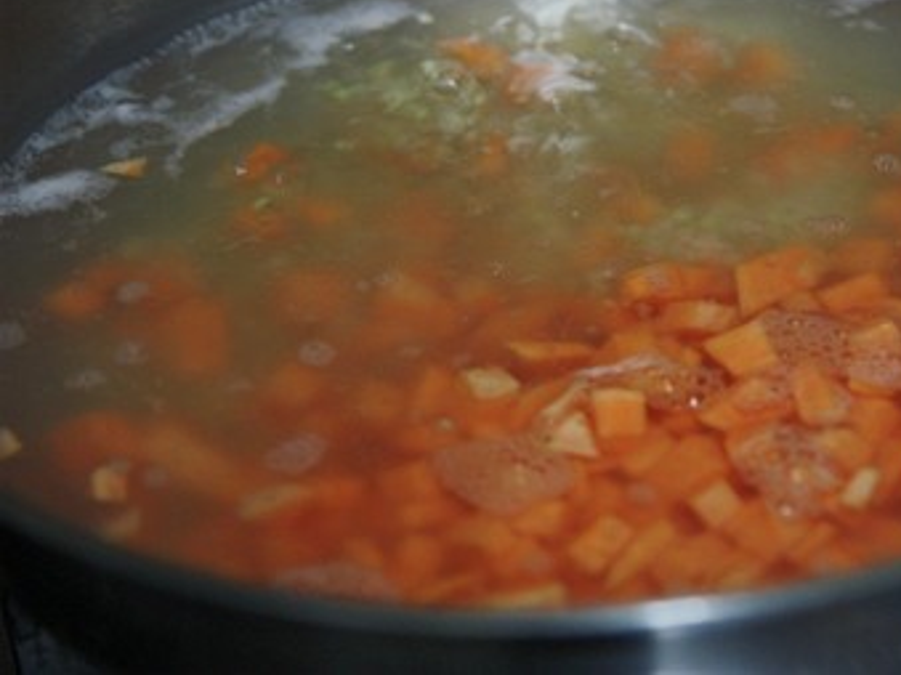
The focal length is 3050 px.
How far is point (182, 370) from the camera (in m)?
0.62
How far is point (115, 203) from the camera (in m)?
0.67
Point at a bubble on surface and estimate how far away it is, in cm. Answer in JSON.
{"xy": [503, 471], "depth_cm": 58.5}
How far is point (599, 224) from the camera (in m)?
0.66
